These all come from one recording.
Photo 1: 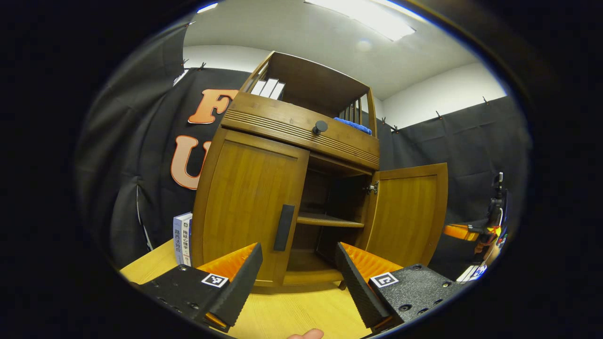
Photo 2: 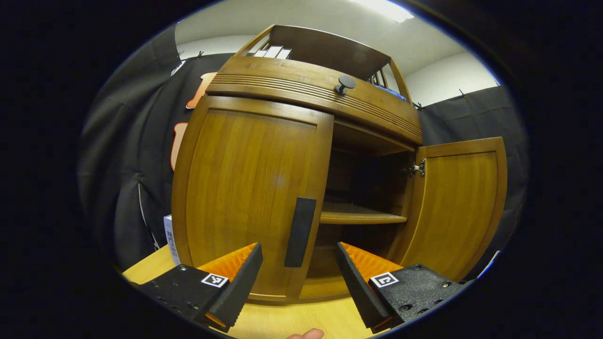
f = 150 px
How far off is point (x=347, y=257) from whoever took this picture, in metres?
0.110 meters
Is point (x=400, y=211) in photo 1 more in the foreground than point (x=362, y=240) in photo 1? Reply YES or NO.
YES
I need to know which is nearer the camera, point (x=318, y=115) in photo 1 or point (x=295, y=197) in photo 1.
point (x=295, y=197) in photo 1
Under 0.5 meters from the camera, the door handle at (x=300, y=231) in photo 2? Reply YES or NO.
YES
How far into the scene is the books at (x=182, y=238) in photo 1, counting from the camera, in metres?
0.366 meters
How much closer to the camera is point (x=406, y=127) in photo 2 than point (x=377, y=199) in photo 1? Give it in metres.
0.155 meters
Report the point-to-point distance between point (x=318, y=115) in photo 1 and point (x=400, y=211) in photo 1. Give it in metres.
0.444 meters
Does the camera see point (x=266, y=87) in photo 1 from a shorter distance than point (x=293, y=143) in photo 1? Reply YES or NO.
NO
